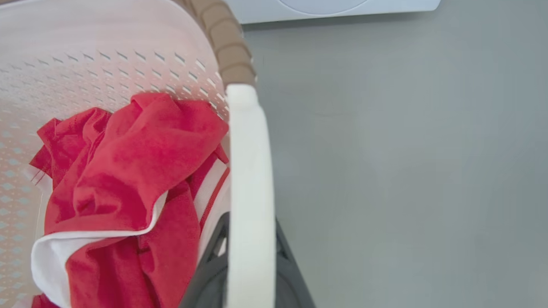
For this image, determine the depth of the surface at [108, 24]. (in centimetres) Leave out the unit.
14.3
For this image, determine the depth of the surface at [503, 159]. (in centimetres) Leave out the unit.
20.1
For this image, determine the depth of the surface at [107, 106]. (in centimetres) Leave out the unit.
20.4
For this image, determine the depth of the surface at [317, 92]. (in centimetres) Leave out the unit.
24.9
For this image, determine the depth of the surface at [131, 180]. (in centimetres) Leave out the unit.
13.5
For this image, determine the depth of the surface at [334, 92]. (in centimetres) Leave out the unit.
24.5
